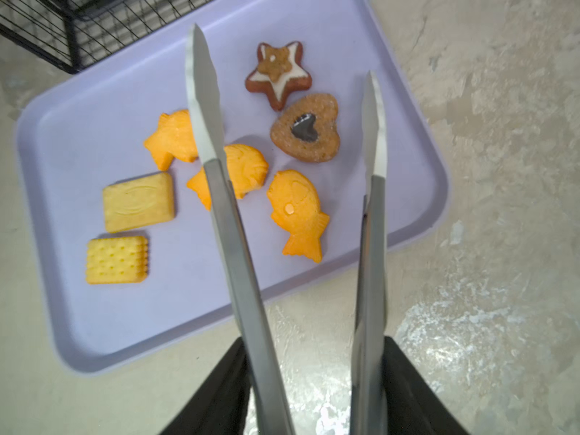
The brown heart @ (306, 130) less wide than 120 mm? yes
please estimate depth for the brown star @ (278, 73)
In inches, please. 7.3
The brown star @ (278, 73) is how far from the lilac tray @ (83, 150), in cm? 19.0
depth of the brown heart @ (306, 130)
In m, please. 0.181
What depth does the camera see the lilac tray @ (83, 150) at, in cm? 22.0
